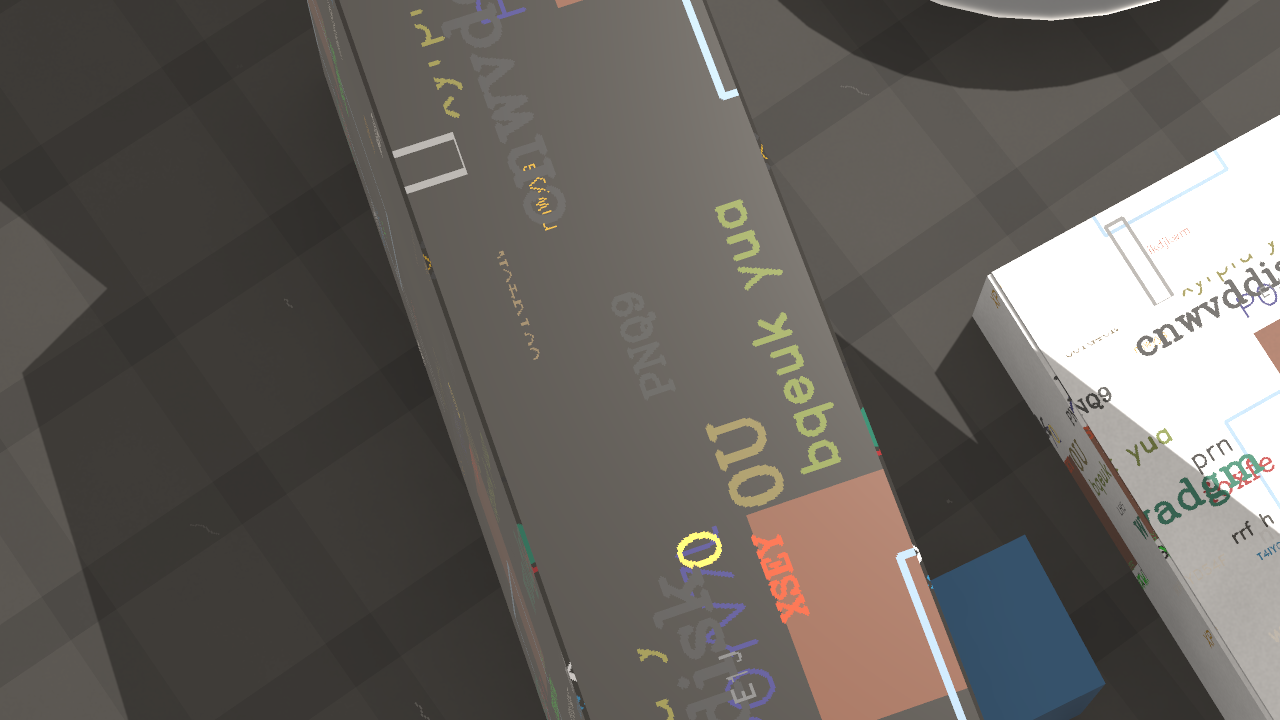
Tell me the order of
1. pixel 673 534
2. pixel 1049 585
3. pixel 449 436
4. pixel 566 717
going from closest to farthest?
pixel 673 534, pixel 566 717, pixel 1049 585, pixel 449 436

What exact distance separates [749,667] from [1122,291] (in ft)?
0.61

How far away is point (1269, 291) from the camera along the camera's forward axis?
661mm

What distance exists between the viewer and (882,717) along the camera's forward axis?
507 millimetres

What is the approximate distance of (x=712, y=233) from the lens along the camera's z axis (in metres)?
0.53

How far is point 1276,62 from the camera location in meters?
0.71

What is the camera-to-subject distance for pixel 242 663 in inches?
26.19

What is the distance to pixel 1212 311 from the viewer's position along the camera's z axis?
2.163 ft

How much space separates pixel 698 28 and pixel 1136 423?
0.532 ft

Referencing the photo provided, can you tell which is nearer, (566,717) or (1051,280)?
(566,717)

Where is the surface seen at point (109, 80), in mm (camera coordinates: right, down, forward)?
(-122, -64, 704)

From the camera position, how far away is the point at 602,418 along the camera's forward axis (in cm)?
52.2

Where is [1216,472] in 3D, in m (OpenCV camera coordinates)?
(0.122, 0.024, 0.649)

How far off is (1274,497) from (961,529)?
0.07m

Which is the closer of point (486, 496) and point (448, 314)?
point (448, 314)

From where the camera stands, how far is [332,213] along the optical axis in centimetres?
69.5

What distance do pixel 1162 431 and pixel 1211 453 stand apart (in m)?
0.01
